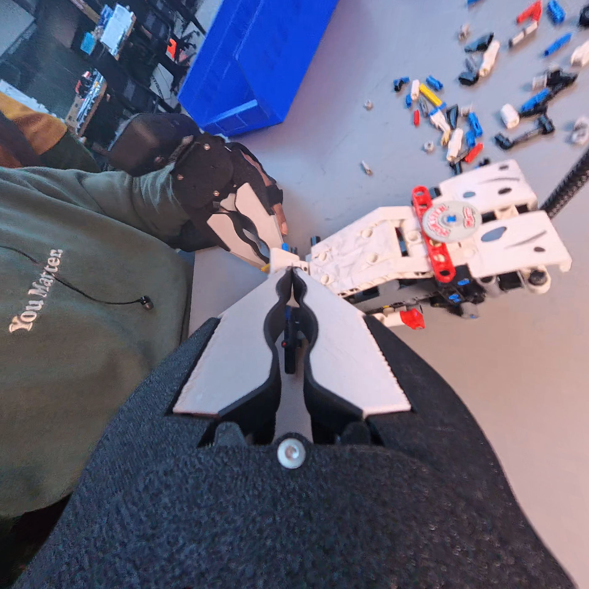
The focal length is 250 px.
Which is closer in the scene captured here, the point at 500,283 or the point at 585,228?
the point at 500,283

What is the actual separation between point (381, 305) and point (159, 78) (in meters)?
5.849

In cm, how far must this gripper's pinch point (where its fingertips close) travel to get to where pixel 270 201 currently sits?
16.2

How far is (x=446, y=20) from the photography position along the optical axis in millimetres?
255

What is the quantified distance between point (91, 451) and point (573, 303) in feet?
1.416

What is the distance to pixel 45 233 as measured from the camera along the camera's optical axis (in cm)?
32.0

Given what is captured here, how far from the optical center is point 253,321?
0.093 meters

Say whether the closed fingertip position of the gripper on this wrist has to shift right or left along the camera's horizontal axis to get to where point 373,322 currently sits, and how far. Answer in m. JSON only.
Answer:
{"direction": "right", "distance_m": 0.030}

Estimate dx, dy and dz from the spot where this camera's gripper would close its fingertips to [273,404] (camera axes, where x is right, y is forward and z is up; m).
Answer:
(-0.006, -0.077, -0.048)

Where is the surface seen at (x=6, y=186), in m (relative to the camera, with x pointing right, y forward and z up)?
(-0.371, 0.318, 0.139)

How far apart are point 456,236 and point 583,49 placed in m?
0.194

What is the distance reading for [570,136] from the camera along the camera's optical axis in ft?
0.538

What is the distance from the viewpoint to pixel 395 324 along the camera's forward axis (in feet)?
0.486

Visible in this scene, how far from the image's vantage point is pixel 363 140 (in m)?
0.279

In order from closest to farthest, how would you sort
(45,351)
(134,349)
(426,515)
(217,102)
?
1. (426,515)
2. (45,351)
3. (134,349)
4. (217,102)

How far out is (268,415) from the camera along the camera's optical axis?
3.00 inches

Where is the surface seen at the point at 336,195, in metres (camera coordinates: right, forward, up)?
(0.047, 0.280, 0.112)

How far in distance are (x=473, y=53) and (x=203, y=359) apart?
1.119 ft

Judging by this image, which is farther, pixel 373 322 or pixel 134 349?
pixel 134 349

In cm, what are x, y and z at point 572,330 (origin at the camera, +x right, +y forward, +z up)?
(15.6, 13.8, -2.0)

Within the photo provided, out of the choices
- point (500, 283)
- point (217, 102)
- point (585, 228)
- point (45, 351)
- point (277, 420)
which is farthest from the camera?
point (217, 102)

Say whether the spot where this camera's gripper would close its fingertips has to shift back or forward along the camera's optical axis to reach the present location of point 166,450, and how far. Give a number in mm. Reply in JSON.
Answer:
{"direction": "back", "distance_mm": 97}

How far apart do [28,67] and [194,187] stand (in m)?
6.331

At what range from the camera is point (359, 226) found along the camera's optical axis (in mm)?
142

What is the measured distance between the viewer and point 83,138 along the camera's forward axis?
261.0 centimetres

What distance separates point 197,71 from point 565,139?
0.555 meters

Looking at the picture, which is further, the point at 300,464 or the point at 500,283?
the point at 500,283
